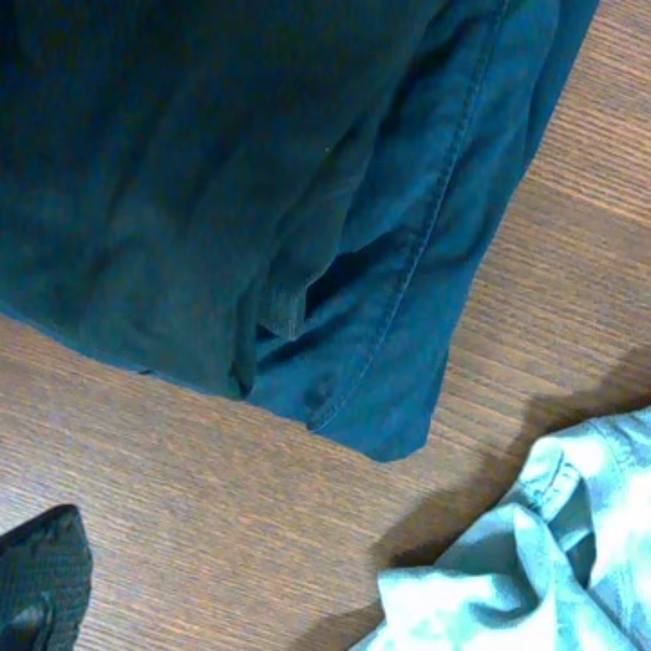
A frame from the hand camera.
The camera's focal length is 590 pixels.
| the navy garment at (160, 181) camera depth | 0.153 meters |
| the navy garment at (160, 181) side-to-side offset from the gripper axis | 0.056 meters to the left |
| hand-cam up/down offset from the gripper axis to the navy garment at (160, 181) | 0.039 meters up |
